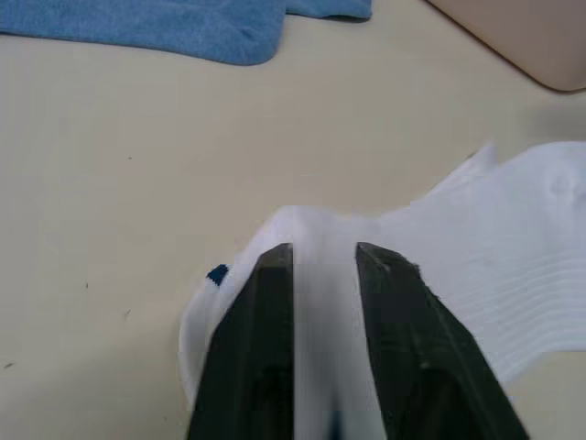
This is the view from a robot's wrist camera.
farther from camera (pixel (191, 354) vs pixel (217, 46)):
pixel (217, 46)
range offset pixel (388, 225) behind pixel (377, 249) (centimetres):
6.1
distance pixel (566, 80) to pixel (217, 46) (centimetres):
26.5
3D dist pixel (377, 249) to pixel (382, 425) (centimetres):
4.7
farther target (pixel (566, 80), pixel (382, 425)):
pixel (566, 80)
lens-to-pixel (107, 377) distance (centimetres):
10.4
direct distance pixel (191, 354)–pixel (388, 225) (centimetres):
9.2
